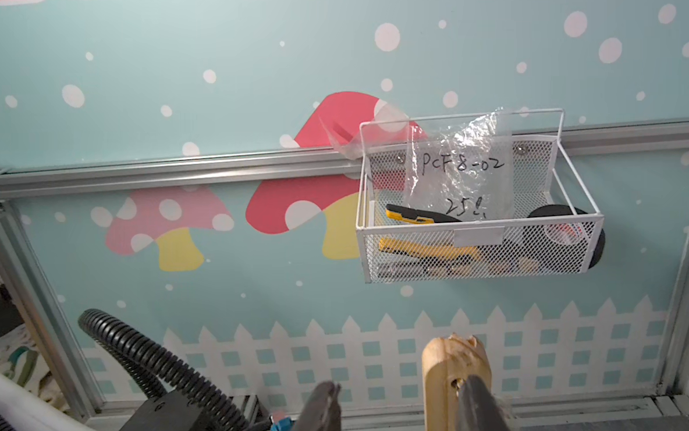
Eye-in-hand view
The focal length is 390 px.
Which of the spot at pixel (487, 204) and the spot at pixel (138, 173) is at the front, depth-wise?
spot at pixel (487, 204)
In this picture, how far from the camera is the spot at pixel (347, 329)? (in centimeters) Digits only.
66
Give the depth of the spot at pixel (312, 163) relative to the camera. (in centimeters) Digits only.
52
Which one is deeper in the image, the spot at pixel (89, 102) or the spot at pixel (380, 262)?
spot at pixel (89, 102)
